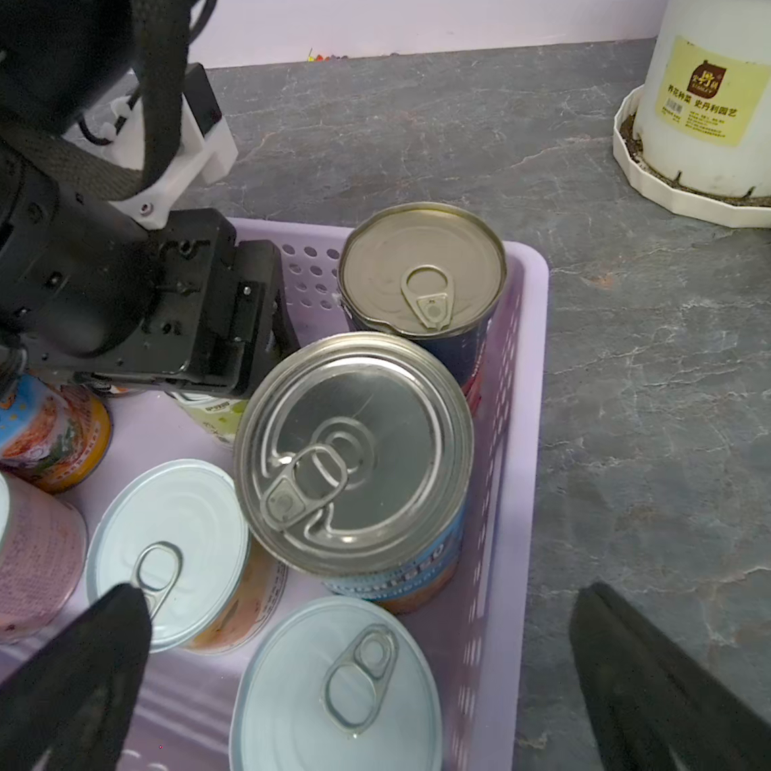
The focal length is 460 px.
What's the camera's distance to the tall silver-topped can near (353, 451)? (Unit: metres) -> 0.161m
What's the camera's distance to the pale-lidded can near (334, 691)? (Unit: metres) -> 0.166m
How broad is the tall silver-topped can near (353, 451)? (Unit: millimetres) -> 84mm
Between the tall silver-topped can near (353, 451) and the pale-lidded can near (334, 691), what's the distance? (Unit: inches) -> 3.3in
